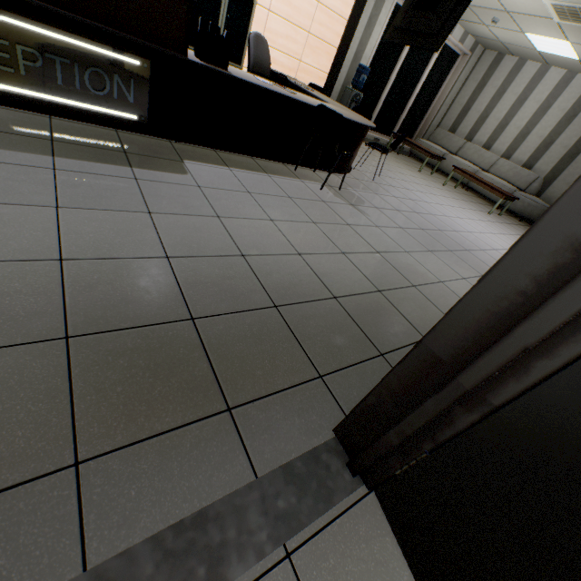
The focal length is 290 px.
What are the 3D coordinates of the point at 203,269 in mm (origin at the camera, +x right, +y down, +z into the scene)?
(-528, -130, 1771)

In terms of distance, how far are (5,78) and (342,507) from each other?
3.66 metres

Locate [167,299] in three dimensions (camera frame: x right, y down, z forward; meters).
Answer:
(-0.63, 0.04, 1.49)

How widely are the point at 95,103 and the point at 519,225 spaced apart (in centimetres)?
903

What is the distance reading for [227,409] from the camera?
46.3 inches

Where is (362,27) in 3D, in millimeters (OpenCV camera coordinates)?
(1648, -6001, 6633)

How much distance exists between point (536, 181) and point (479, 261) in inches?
250

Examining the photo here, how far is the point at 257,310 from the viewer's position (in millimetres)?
1665

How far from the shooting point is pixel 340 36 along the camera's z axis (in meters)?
6.54

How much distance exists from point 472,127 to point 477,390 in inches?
443

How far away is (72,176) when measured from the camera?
6.56ft

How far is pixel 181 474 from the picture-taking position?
3.15ft

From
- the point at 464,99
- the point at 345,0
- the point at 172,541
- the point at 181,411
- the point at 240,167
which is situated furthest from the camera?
the point at 464,99

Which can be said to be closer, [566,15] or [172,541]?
[172,541]

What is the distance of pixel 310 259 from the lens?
7.62 feet

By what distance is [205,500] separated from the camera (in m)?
0.93

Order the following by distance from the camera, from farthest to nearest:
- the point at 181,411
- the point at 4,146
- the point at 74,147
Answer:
the point at 74,147
the point at 4,146
the point at 181,411

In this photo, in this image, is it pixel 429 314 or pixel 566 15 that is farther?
pixel 566 15

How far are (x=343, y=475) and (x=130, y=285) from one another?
1.31m

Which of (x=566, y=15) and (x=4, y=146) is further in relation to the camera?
(x=566, y=15)

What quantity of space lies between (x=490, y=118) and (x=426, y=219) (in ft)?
23.0

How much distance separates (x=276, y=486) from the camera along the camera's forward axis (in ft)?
3.38

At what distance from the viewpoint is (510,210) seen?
7.92 meters
